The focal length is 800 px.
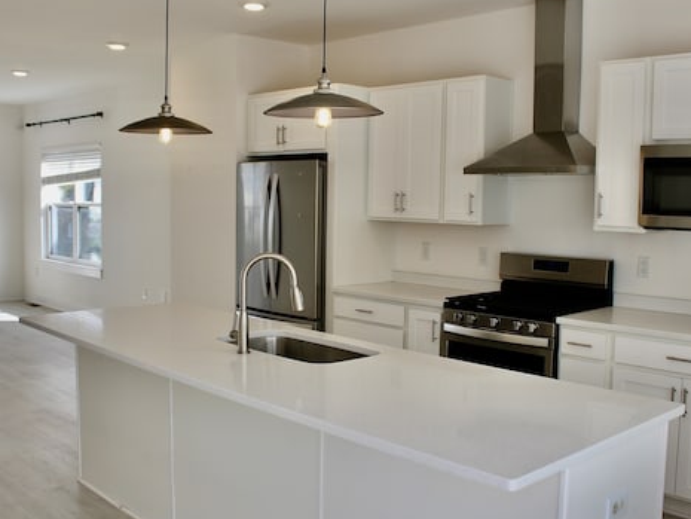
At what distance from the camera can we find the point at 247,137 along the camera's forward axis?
5.63m

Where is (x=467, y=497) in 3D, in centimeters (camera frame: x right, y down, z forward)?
(35, 69, 232)

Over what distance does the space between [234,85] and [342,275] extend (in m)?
1.56

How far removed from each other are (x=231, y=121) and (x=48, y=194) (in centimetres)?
508

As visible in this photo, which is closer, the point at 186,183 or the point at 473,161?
the point at 473,161

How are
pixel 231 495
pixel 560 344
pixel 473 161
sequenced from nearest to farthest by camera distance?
pixel 231 495, pixel 560 344, pixel 473 161

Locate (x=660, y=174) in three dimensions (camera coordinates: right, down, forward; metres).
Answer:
(1.51, -0.41, 3.83)

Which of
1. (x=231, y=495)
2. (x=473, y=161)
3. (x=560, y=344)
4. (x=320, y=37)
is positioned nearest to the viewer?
(x=231, y=495)

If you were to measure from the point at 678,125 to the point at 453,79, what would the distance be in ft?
4.62

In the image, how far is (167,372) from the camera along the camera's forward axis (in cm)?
284

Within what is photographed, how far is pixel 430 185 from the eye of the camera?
4921 mm

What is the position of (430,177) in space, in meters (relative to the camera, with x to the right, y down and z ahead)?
(0.52, -0.50, 4.92)

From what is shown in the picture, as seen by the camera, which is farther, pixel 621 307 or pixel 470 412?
pixel 621 307

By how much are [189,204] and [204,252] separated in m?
0.42

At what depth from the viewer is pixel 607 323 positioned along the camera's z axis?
382 centimetres

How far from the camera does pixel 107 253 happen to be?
27.7 feet

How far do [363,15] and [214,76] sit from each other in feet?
4.39

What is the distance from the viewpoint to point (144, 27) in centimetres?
539

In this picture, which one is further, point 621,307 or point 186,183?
point 186,183

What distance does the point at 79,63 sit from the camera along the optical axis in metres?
6.87

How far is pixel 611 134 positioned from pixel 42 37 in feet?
13.4

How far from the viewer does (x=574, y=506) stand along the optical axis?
2133 millimetres

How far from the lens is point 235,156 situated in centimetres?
561
